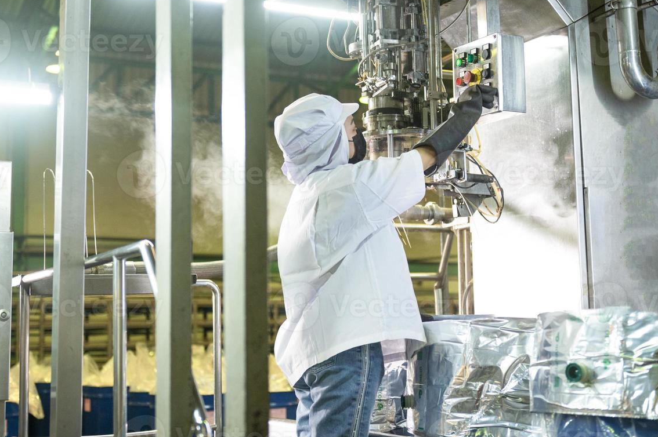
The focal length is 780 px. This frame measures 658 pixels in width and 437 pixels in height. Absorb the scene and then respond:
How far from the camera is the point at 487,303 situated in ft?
11.5

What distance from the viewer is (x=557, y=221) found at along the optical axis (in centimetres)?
307

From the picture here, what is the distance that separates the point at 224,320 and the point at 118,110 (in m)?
10.2

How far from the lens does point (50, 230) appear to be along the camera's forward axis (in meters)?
10.8

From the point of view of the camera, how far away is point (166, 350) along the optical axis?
146 centimetres

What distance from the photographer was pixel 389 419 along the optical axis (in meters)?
2.62

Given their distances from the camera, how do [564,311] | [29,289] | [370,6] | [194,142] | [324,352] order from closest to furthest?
[564,311] → [324,352] → [370,6] → [29,289] → [194,142]

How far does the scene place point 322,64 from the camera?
12006mm

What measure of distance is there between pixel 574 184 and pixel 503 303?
0.68 meters

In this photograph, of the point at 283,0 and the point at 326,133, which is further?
the point at 283,0

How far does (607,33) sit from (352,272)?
5.17 feet

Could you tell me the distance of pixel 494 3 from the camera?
2804mm

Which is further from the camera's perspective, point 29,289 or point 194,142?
point 194,142

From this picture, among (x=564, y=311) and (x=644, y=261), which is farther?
(x=644, y=261)

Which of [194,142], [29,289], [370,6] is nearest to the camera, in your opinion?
[370,6]

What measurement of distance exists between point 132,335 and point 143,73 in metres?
3.76

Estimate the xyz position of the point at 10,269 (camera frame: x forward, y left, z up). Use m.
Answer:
(2.79, 1.13, -0.18)

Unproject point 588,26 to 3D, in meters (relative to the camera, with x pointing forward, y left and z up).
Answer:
(3.10, -1.04, 0.77)

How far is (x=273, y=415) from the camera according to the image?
6.63 m

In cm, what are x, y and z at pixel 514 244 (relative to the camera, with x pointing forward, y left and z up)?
(332, -79, -11)

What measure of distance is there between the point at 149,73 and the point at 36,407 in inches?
228

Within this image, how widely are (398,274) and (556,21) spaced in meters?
1.35

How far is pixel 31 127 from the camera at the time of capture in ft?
34.8
